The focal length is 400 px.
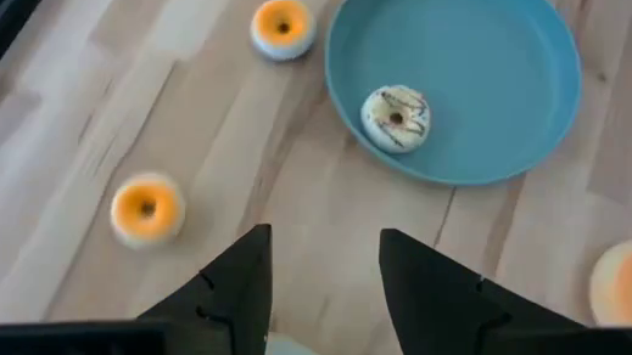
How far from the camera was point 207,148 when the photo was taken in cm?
28.4

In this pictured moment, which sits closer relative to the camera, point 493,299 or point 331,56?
point 493,299

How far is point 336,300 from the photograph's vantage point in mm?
264

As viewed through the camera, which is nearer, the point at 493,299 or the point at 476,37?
the point at 493,299

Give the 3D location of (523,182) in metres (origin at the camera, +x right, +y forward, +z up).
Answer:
(0.148, 0.290, -0.004)

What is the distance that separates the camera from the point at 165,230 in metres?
0.252

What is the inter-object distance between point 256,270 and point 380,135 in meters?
0.208

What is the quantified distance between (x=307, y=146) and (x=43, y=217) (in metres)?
0.193

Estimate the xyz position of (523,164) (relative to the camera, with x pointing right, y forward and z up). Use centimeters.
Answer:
(14.3, 28.0, 0.9)

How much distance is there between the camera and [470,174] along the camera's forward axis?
0.920ft

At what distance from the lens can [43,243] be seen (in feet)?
0.859

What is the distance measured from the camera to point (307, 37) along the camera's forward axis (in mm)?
295

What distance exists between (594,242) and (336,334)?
0.191 meters

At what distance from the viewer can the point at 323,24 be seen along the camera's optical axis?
0.312 m

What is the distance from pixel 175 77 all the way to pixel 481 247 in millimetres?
255

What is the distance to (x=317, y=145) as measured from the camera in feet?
0.948

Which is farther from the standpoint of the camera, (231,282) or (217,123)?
(217,123)

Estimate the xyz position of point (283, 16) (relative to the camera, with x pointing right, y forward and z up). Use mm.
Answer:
(-25, 295, 122)

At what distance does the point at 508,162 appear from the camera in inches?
11.19

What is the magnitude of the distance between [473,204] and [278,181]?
0.139m

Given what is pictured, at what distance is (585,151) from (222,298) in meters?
0.319

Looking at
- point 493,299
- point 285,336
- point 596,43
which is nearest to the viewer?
point 493,299

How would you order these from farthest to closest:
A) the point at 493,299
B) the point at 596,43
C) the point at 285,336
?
the point at 596,43
the point at 285,336
the point at 493,299
